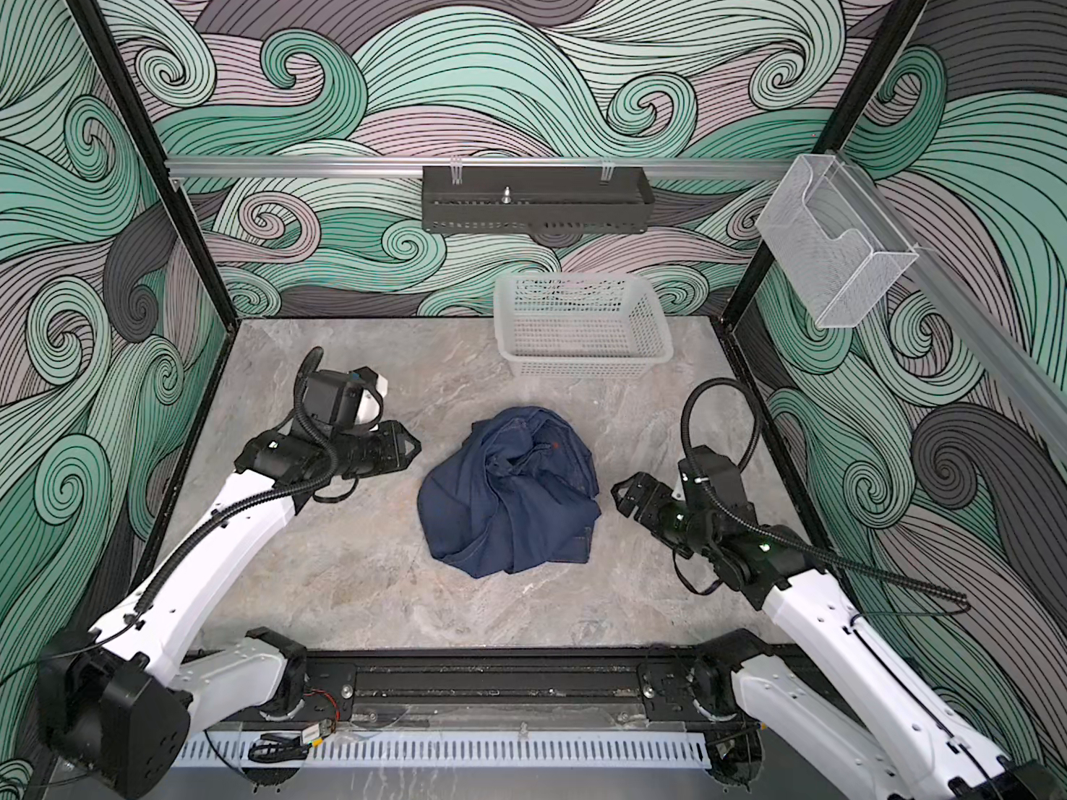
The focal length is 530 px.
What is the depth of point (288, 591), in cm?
84.4
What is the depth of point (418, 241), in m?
1.14
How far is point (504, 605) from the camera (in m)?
0.83
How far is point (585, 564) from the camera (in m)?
0.86
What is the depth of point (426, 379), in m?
1.13
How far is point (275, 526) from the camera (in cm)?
51.7
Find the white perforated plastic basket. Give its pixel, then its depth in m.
(549, 324), 1.239 m
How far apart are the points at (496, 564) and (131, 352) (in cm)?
72.0
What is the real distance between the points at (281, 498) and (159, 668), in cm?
16.0
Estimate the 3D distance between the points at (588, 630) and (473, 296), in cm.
73.5
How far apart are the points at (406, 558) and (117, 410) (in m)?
0.55
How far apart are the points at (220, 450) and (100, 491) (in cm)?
21.8
